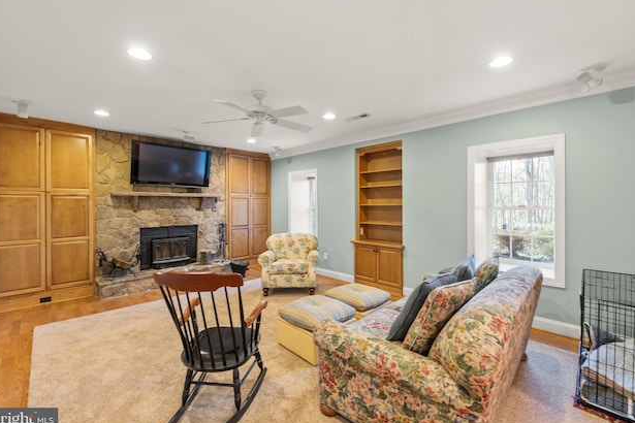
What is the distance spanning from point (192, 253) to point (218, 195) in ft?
4.01

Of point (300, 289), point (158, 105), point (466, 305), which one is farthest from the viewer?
point (300, 289)

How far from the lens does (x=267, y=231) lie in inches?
274

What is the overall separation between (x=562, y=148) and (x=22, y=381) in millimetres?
5353

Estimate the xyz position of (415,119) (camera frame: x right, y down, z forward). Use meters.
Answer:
(1.38, -1.30, 4.15)

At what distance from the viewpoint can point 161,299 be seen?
4.32 metres

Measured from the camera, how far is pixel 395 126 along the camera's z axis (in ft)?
14.7

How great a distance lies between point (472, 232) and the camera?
3737 millimetres

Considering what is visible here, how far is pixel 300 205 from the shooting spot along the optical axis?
6589 mm

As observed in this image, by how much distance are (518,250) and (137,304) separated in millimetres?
5108

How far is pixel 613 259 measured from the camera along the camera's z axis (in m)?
2.84

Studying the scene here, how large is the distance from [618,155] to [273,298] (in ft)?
14.0

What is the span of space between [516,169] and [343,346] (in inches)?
130

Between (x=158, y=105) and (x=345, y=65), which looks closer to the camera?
(x=345, y=65)

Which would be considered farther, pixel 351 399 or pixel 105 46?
pixel 105 46

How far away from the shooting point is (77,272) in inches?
174

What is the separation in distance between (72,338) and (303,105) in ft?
11.7

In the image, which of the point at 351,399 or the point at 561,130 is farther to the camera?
the point at 561,130

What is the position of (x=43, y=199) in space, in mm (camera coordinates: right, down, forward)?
(-3832, -167, 4125)

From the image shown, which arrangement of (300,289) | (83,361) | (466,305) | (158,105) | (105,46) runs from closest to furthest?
1. (466,305)
2. (105,46)
3. (83,361)
4. (158,105)
5. (300,289)

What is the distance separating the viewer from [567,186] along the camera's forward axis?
306 cm

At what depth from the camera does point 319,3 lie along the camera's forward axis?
1777 mm

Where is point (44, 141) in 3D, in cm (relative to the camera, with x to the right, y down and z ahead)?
(-381, -98, 412)
